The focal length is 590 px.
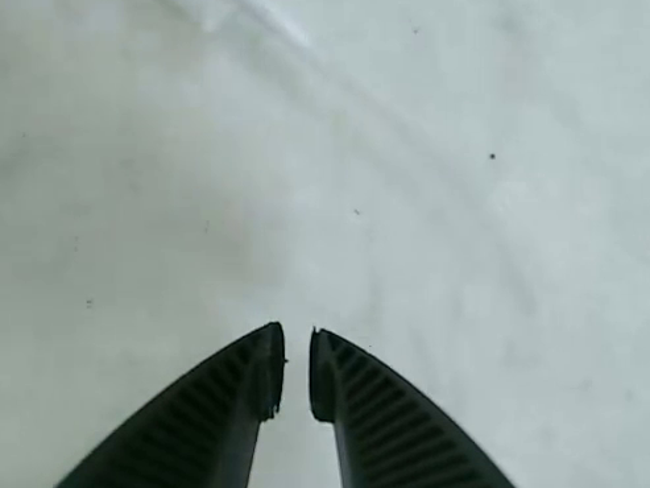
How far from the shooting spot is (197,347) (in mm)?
152

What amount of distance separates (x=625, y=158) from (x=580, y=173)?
1.0 centimetres

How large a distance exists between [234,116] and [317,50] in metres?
0.023

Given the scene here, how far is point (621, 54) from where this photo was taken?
0.130 m

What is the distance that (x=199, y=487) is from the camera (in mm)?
86

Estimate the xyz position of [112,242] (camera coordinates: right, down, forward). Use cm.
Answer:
(-5.1, 0.0, 14.4)

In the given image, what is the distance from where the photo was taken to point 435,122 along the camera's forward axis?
0.441 feet

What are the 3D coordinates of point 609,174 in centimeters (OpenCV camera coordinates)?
(6.5, -1.6, 13.8)

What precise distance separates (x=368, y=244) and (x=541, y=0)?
64 millimetres

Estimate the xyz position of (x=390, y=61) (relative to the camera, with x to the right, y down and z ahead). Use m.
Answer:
(0.014, -0.040, 0.131)

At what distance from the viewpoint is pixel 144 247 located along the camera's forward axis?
0.144 metres

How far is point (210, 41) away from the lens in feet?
0.426

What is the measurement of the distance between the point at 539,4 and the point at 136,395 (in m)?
0.134

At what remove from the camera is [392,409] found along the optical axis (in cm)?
10.4

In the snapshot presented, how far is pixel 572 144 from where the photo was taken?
0.136 meters

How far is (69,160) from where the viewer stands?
0.453 ft

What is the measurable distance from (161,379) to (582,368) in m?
0.109

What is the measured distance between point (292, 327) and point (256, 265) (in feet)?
0.061
